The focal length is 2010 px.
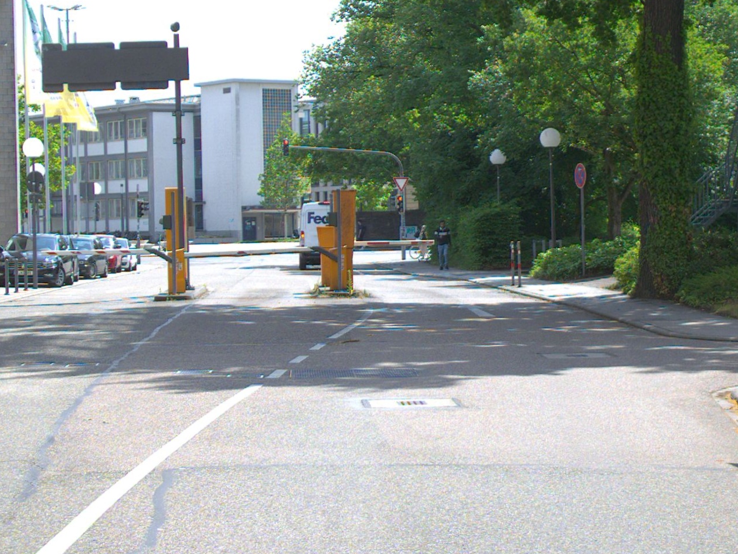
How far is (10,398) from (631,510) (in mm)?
8501

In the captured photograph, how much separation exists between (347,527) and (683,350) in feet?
44.4

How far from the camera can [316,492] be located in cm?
1133

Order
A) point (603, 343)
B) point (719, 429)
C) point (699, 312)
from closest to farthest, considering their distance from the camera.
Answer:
1. point (719, 429)
2. point (603, 343)
3. point (699, 312)

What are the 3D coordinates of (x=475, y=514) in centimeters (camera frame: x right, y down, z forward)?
(55, 122, 1040)

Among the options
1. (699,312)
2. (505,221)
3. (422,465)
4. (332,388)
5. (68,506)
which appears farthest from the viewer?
(505,221)

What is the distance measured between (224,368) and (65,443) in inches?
272

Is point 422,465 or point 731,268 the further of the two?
point 731,268

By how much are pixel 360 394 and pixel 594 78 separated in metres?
33.9

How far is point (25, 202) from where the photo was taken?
63865 mm

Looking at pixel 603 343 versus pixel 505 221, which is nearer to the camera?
pixel 603 343

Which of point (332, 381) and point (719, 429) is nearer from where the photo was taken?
point (719, 429)

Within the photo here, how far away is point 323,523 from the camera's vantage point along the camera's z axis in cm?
1010

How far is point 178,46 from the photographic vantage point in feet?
143

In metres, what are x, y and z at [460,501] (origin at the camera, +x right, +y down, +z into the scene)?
(0.49, 1.20, 10.88)

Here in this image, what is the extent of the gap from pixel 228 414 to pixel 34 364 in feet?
23.7

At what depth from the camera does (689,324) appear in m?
27.7

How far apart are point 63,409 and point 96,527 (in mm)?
6568

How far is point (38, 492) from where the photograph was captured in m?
11.3

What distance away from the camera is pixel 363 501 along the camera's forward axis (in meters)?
10.9

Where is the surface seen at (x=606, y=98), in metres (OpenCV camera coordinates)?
(6.69, -4.99, 56.44)

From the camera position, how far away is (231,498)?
11110 mm

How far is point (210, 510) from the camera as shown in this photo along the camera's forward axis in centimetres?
1052
